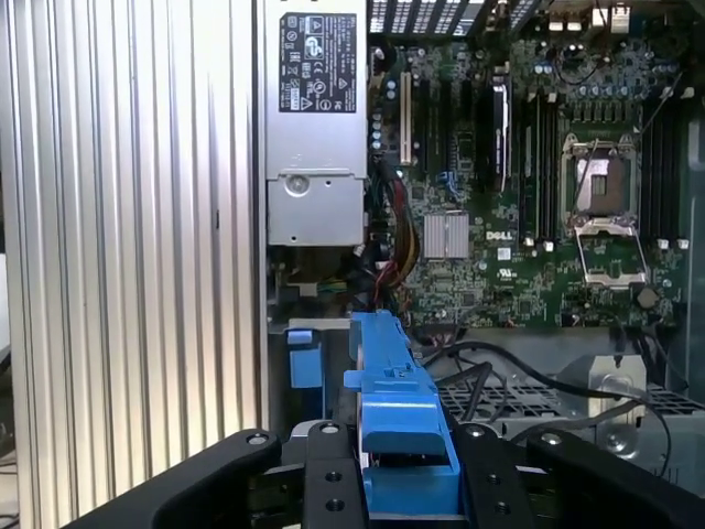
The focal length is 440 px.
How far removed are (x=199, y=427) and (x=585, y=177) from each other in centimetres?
48.1

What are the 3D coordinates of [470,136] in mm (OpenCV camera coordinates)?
(121, -137, 442)

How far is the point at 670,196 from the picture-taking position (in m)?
0.441

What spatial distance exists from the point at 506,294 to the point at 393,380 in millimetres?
353

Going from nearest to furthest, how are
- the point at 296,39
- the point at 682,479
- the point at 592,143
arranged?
1. the point at 296,39
2. the point at 682,479
3. the point at 592,143

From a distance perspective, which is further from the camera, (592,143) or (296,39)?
(592,143)

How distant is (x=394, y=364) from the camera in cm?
14.4

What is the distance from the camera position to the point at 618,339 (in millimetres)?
463

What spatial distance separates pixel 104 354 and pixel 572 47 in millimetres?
577

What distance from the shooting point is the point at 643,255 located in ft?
1.457

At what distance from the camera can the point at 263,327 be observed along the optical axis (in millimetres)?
294

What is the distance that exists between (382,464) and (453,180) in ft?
1.248

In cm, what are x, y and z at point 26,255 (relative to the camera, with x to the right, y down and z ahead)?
(-35.2, -1.7, 46.7)

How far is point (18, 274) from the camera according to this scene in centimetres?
46.9

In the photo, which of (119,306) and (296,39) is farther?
(119,306)

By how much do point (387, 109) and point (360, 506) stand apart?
16.09 inches

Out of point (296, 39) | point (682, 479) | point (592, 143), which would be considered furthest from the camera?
point (592, 143)

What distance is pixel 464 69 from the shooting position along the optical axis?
0.437 meters

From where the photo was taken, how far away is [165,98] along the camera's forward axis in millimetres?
458

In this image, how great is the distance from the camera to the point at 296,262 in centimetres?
34.3

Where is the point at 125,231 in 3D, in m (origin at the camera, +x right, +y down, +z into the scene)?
(-0.244, -0.042, 0.466)

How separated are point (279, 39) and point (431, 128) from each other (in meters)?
0.199

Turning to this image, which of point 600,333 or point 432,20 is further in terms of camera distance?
point 600,333
